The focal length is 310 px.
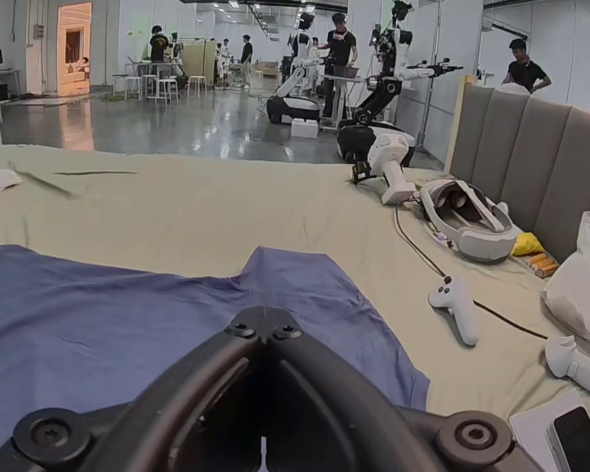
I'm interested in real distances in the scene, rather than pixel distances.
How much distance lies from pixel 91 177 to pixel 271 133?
2834mm

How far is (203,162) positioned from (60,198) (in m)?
0.452

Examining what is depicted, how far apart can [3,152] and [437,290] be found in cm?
141.9

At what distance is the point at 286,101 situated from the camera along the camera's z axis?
11.808 feet

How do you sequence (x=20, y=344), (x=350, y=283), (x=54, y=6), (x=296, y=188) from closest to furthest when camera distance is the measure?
(x=20, y=344), (x=350, y=283), (x=296, y=188), (x=54, y=6)

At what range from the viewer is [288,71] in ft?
12.353

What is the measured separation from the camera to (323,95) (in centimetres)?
388.8

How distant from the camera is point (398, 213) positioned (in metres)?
0.741

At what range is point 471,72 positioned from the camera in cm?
208.3

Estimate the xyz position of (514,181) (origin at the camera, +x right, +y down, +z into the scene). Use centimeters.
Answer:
(60.7, -11.9, 70.5)

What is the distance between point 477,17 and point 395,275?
2612 millimetres

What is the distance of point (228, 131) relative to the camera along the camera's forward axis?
3.280m

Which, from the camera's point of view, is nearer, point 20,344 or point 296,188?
point 20,344

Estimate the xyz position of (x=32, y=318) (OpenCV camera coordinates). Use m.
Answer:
(-0.342, 0.132, 0.305)

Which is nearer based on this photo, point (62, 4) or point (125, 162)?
point (125, 162)

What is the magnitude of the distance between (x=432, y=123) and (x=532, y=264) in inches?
115.70

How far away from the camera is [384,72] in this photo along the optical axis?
7.644 feet

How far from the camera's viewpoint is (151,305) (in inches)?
15.45

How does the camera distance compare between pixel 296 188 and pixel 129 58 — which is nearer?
pixel 296 188

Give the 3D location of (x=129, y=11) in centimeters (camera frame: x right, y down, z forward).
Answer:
(-355.0, -468.7, 468.4)

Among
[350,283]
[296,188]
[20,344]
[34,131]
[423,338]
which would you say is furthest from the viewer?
[34,131]

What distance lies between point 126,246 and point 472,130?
1037 mm

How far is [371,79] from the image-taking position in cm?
239.2
